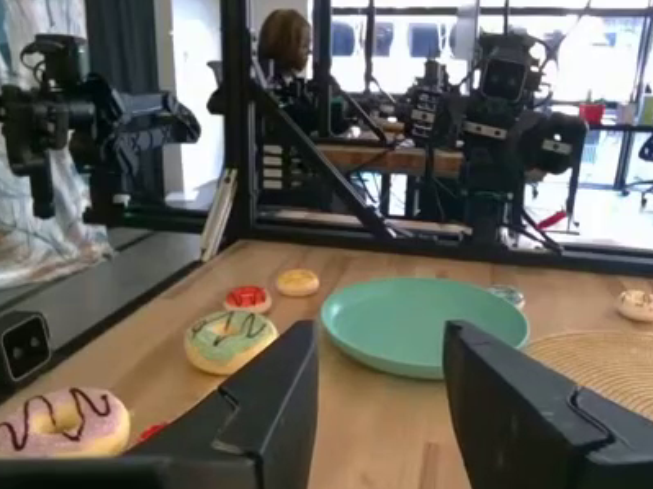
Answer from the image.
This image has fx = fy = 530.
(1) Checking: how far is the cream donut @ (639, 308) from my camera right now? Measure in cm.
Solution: Approximately 58.1 centimeters
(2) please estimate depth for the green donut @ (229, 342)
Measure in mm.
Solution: Approximately 462 millimeters
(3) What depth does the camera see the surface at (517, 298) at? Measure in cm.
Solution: Approximately 61.0 centimeters
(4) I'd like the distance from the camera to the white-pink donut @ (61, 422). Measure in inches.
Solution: Approximately 13.6 inches
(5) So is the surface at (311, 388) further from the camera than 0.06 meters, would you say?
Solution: Yes
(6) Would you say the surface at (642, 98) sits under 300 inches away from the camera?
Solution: Yes
